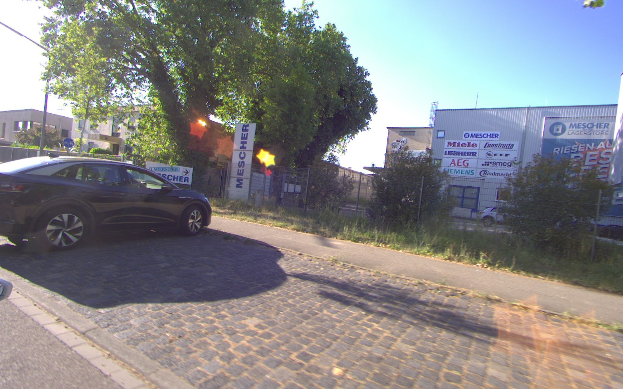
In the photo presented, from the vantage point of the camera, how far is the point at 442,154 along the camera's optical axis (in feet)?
123

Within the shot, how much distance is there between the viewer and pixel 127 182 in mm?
6540

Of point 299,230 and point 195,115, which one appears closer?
point 299,230

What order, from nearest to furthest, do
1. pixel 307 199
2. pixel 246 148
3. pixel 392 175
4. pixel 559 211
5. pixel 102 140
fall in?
pixel 559 211
pixel 392 175
pixel 307 199
pixel 246 148
pixel 102 140

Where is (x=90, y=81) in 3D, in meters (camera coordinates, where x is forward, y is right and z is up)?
(8.11, -5.65, 2.96)

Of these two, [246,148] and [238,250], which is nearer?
[238,250]

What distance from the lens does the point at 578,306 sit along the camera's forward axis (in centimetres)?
528

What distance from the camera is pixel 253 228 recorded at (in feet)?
33.0

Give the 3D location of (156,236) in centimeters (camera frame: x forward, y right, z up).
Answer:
(764, -372, -77)

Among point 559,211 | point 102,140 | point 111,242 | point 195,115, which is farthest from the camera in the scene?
point 102,140

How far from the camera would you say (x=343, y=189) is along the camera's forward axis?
14.7 m

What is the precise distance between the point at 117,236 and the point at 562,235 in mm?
12341

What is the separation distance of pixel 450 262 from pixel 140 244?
280 inches

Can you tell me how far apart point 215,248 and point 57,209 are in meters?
2.89

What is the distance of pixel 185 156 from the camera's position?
24.6 m

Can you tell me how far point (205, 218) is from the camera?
8340mm

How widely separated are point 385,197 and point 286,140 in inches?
252

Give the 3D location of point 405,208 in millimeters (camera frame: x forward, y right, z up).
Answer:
(12325, 3568, -201)

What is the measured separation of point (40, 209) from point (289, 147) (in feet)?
41.9

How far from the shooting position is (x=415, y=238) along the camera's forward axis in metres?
9.84

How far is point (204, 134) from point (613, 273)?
2512 centimetres

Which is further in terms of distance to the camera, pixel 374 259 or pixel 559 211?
pixel 559 211

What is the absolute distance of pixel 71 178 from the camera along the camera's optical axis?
5.83 metres
